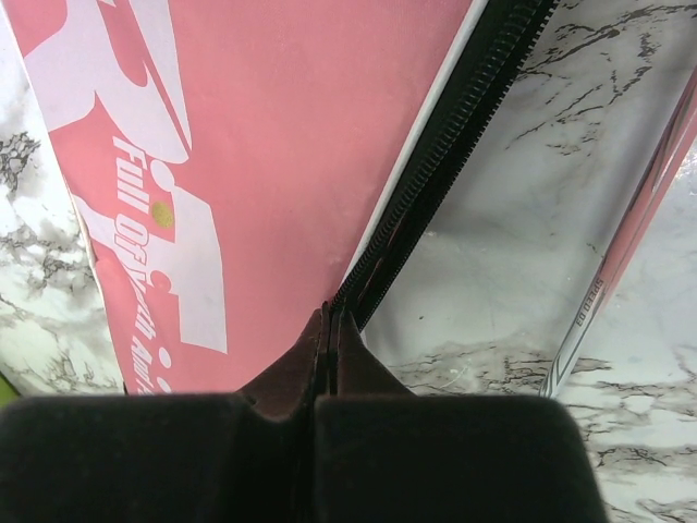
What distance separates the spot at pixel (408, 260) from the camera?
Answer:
The camera is 0.177 m from the spot at pixel (408, 260).
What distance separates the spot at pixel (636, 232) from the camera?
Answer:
The camera is 0.123 m from the spot at pixel (636, 232).
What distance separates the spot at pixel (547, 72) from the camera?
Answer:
The camera is 0.125 m from the spot at pixel (547, 72).
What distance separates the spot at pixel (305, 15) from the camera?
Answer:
The camera is 0.115 m from the spot at pixel (305, 15).
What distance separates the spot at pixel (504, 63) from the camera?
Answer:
The camera is 0.105 m from the spot at pixel (504, 63).
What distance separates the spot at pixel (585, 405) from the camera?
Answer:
The camera is 0.177 m from the spot at pixel (585, 405).
